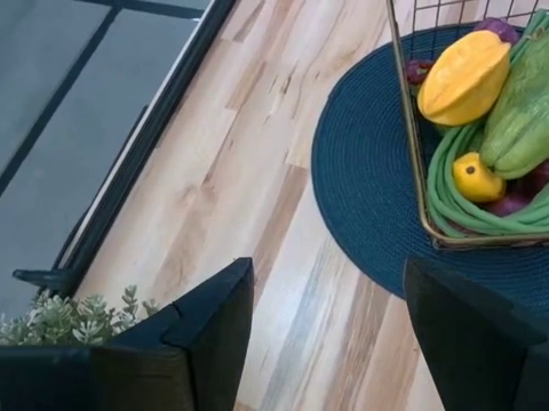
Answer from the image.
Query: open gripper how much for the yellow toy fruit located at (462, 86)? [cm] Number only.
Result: 6.8
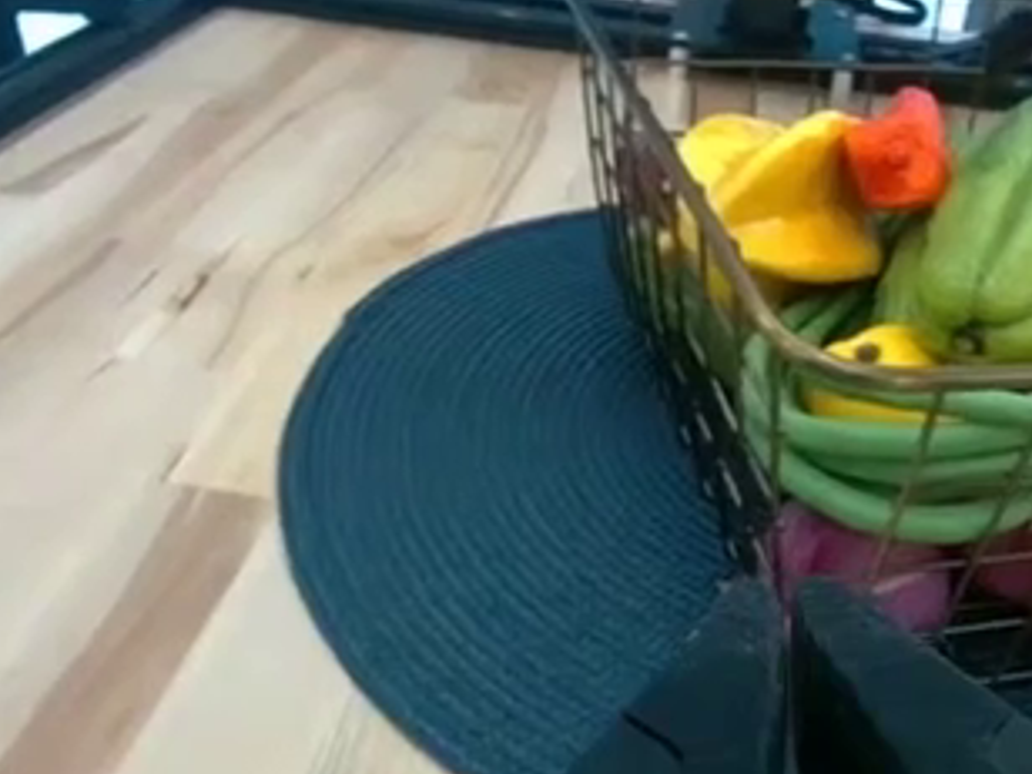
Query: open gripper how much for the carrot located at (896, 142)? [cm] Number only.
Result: 3.0
